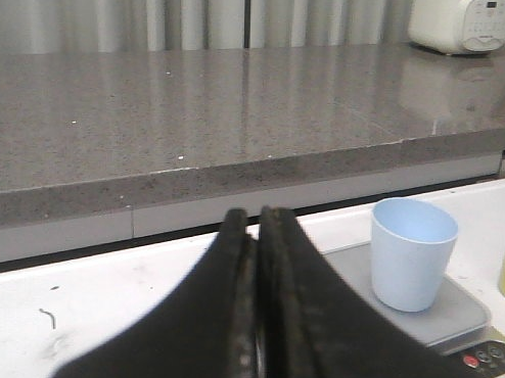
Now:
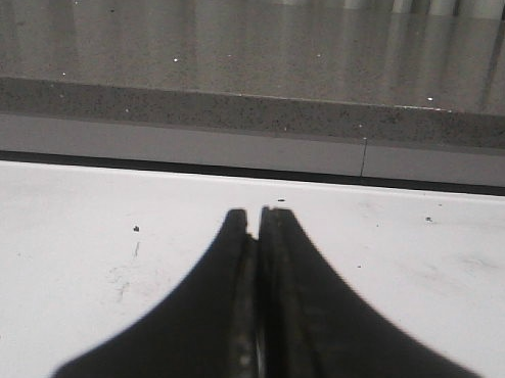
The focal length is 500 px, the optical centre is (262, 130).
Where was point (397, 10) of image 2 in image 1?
[152, 48]
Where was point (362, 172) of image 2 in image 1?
[134, 234]
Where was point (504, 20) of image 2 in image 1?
[246, 49]
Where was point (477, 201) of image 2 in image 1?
hidden
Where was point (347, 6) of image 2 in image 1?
[101, 49]
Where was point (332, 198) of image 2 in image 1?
[107, 271]
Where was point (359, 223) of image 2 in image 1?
[134, 290]
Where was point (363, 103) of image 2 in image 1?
[120, 176]
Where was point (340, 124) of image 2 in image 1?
[102, 199]
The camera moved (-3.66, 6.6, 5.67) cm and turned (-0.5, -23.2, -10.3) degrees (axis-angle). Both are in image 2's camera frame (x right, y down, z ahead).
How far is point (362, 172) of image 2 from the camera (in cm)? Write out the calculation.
Match in image 1: (134, 234)
Lens distortion: small
Corrected for the turn = (134, 234) rotated by (0.5, 23.2, 10.3) degrees = (323, 221)
Disparity in y = 221 − 172 = 49 px
Pixels from centre = 221 − 130 = 91 px
Depth = (focal length × move down − pixels from centre × move ahead) / disparity = (500 × 6.6 − 91 × 5.67) / 49 = (3300 − 515.97) / 49 = 2784.03 / 49 = 56.8 cm
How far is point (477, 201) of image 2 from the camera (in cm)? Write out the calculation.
Match in image 1: hidden, so can't triangulate
Depth ≈ 53.7 cm
